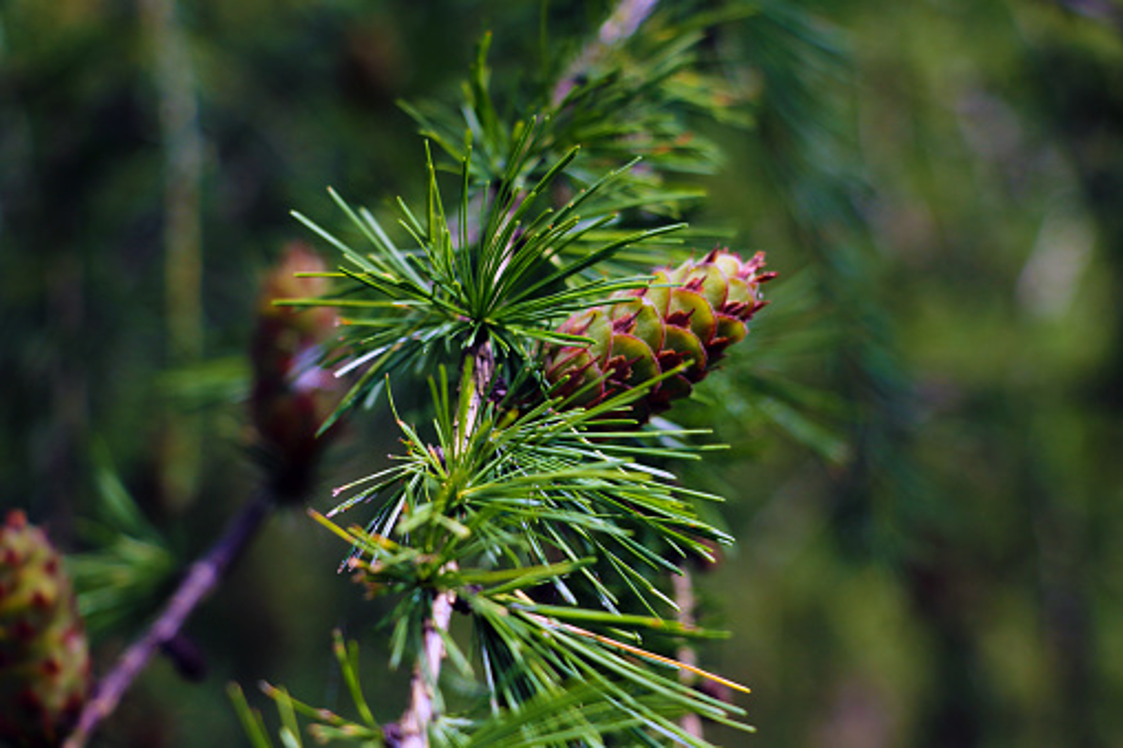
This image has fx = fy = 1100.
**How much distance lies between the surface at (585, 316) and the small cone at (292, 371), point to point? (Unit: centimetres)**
It's about 5.2 centimetres.

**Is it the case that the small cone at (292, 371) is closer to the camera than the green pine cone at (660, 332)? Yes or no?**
No.

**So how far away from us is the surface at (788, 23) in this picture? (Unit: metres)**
The depth is 0.194 metres.

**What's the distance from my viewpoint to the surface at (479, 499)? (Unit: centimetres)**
Around 10.1 centimetres.

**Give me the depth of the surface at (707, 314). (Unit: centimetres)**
The surface at (707, 314) sits about 10.9 centimetres away.

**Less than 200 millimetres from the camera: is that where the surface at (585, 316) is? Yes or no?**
Yes.

